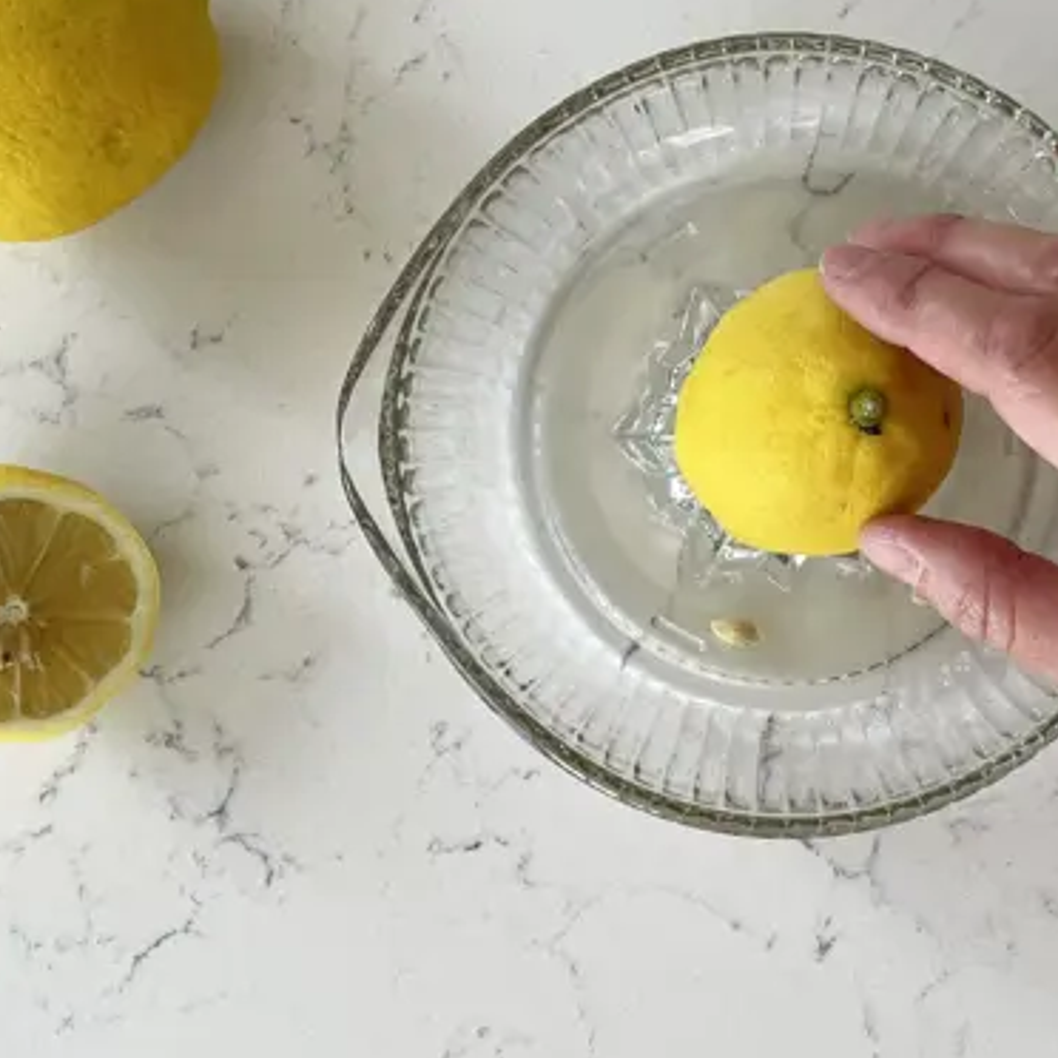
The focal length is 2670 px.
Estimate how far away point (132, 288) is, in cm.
55.5
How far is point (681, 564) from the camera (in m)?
0.55
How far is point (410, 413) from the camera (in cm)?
53.8
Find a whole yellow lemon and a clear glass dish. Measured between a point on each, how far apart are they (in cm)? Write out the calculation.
Whole yellow lemon: at (35, 75), depth ≈ 50.6 cm
Clear glass dish: at (601, 490), depth ≈ 55.2 cm
Gap in the image plane ≈ 13.3 cm
Depth gap = 55.2 - 50.6 = 4.6 cm
Distance = √(gap in the image plane² + depth gap²) = √(13.3² + 4.6²) = 14.1 cm
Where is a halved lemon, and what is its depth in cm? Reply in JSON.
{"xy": [4, 604], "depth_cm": 53.1}
